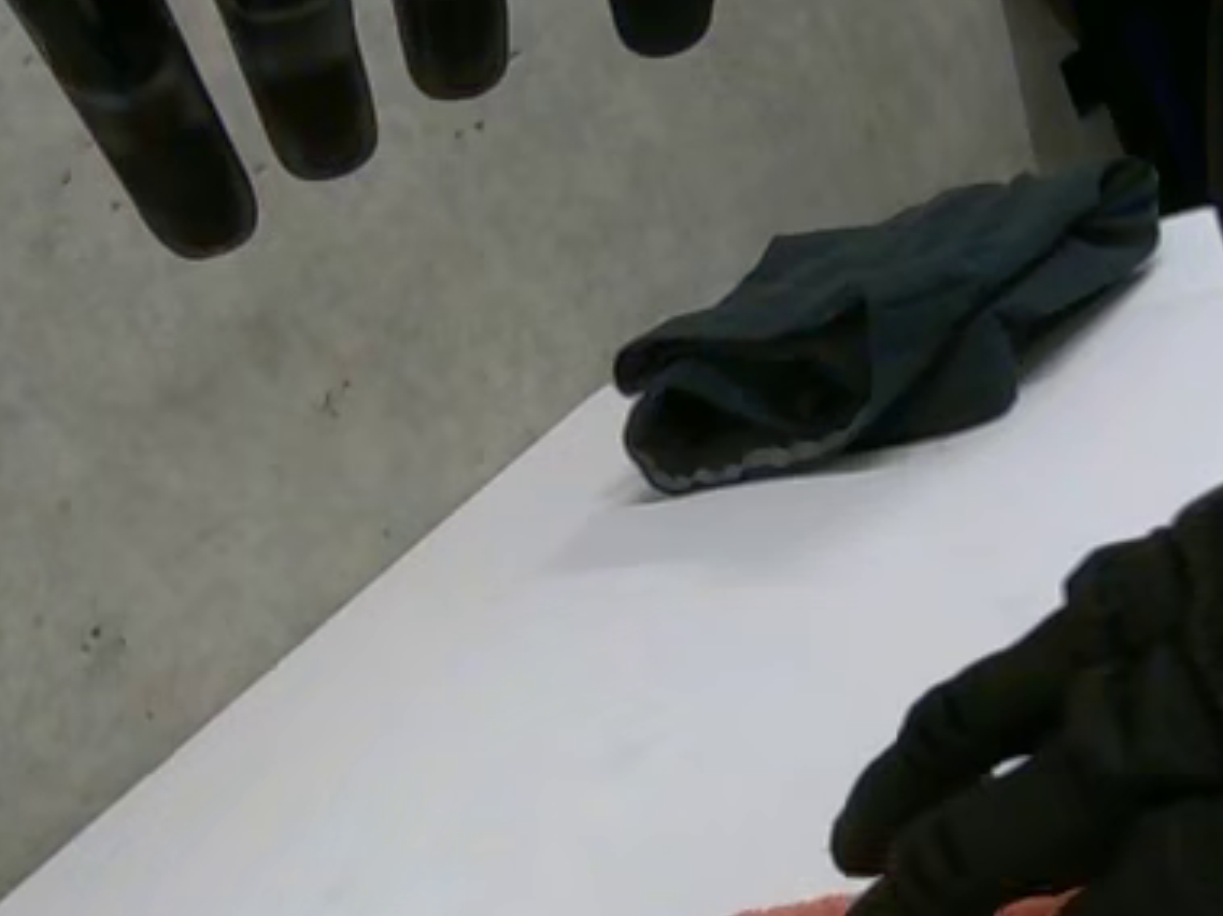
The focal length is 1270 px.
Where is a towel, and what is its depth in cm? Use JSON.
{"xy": [879, 337], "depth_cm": 53.3}
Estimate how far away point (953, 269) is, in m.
0.56
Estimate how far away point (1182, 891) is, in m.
0.17
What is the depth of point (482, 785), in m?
0.48
